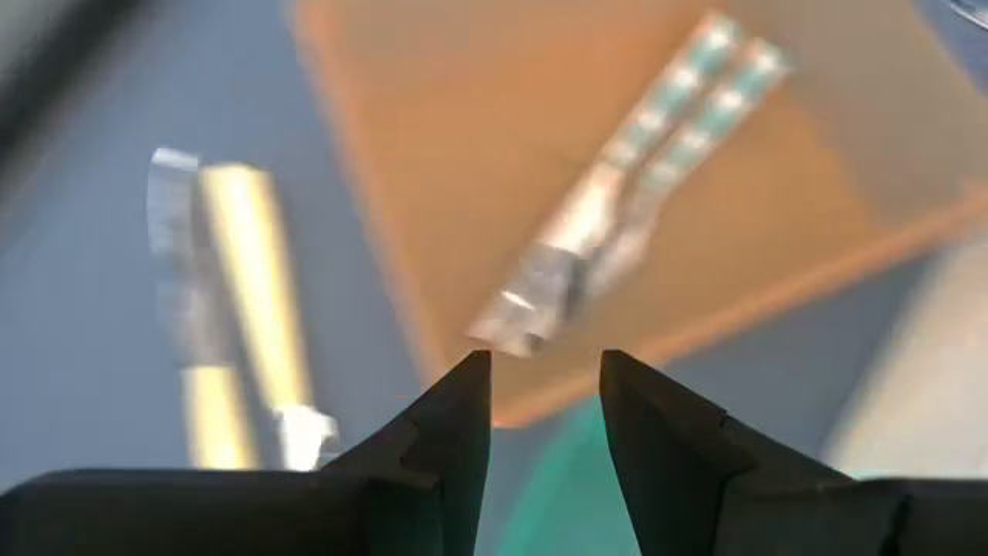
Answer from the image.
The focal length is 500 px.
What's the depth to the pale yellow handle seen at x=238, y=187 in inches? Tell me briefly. Roughly 9.4 in from the viewpoint.
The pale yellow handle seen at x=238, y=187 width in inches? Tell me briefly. Probably around 1.1 in.
